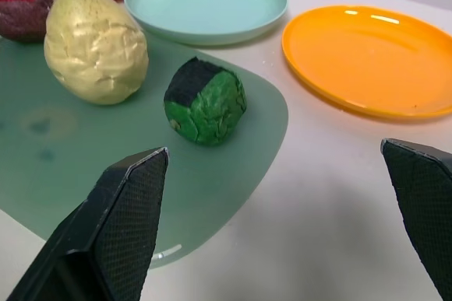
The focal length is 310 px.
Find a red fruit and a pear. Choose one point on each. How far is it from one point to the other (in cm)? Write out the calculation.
Red fruit: at (26, 2), depth ≈ 27.6 cm
Pear: at (96, 45), depth ≈ 20.7 cm
Offset across the image ≈ 11.4 cm
Depth offset = 27.6 - 20.7 = 6.9 cm
Straight-line distance = √(offset across the image² + depth offset²) = √(11.4² + 6.9²) = 13.3 cm
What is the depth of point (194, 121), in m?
0.21
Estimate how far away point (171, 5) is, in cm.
39.1
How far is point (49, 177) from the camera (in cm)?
20.4
